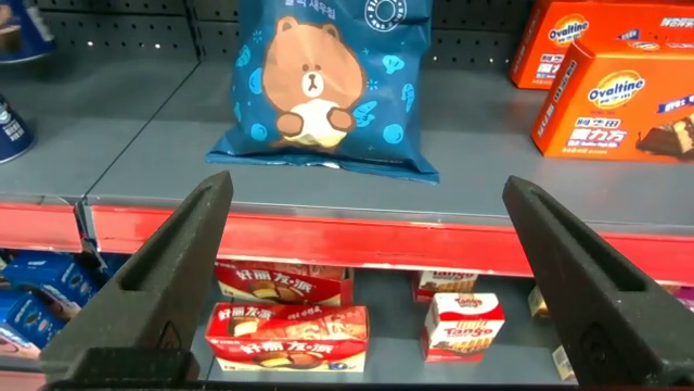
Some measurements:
distance from camera to the surface at (503, 162) (inches)?
Answer:
Roughly 12.4 inches.
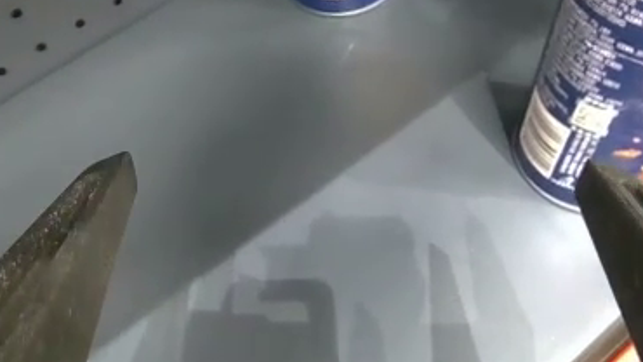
distance from camera to the surface at (105, 107) (inches)?
Answer:
Roughly 11.4 inches.
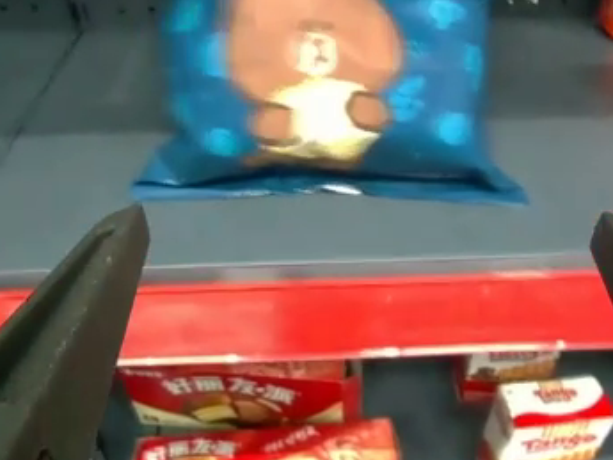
distance from camera to the surface at (557, 107) (inches)?
Answer:
Roughly 13.8 inches.
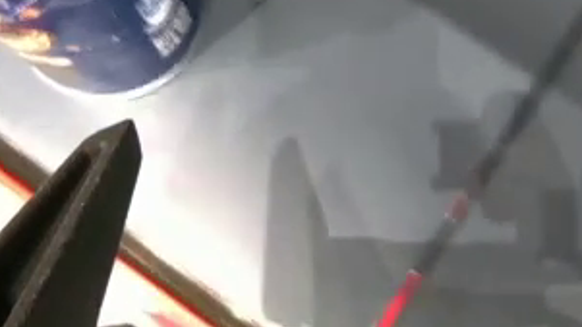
distance from camera to the surface at (443, 285) (inches)?
Answer:
Roughly 7.8 inches.
